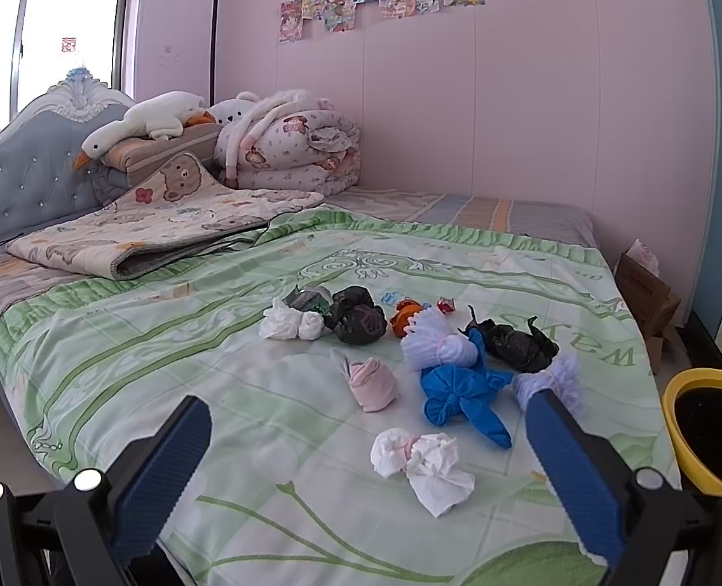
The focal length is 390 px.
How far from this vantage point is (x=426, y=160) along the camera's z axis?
6.125 ft

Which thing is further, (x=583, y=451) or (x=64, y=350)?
(x=64, y=350)

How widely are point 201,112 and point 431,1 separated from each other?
1340 millimetres

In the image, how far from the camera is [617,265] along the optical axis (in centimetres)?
138.7

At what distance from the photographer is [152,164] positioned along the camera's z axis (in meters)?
1.45

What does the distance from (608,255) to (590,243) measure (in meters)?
0.78

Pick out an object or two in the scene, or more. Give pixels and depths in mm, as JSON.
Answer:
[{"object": "white crumpled tissue", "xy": [422, 467], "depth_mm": 253}, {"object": "plush goose", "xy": [144, 129], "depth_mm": 1540}, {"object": "white wad", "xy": [290, 325], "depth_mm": 482}, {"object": "blue bag", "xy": [459, 396], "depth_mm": 335}, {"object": "green bedspread", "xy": [252, 426], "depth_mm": 322}, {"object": "pink wad", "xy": [372, 382], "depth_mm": 349}]

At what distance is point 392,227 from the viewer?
1118 millimetres

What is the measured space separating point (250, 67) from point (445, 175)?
57.27 inches

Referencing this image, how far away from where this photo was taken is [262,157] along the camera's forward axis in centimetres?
160.7

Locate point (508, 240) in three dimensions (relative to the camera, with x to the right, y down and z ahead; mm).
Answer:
(390, -137, 975)

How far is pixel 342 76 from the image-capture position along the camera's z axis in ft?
6.23

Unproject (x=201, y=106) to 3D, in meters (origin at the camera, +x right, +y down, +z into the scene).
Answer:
(-0.885, -1.029, 1.857)

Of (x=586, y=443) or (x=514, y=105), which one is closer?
(x=586, y=443)

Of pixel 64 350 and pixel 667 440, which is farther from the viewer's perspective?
pixel 64 350

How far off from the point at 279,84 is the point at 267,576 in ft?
7.96

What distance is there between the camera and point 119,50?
1.73 metres

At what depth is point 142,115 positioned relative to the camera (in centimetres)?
152.1
